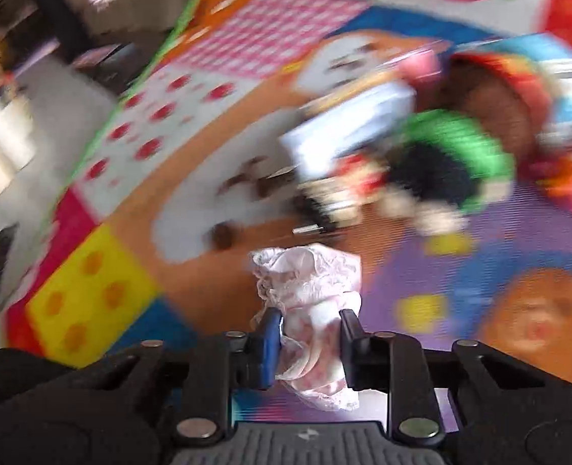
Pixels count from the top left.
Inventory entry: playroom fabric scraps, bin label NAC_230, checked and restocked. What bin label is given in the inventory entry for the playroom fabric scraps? The bin label given for the playroom fabric scraps is NAC_230.
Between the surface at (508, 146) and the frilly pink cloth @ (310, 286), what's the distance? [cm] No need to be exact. Roughly 14cm.
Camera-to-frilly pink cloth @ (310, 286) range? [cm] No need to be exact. Roughly 13cm.
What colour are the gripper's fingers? Black
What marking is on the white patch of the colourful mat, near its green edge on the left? The white patch is marked with red spots.
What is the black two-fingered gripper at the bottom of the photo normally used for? It is used for grasping and holding objects so they can be picked up or moved.
